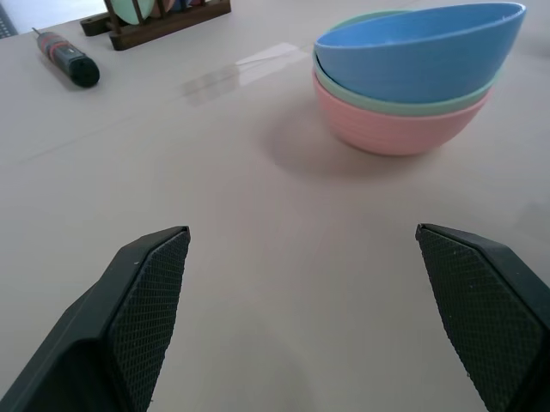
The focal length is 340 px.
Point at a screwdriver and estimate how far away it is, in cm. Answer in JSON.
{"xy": [82, 70], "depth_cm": 39.9}
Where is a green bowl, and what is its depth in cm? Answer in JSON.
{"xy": [440, 107], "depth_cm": 21.9}
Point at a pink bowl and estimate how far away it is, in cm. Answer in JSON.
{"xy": [381, 133], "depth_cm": 24.5}
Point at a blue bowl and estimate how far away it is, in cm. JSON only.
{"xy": [432, 55], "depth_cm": 19.2}
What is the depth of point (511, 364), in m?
0.063
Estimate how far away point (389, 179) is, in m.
0.257
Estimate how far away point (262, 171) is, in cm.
27.9
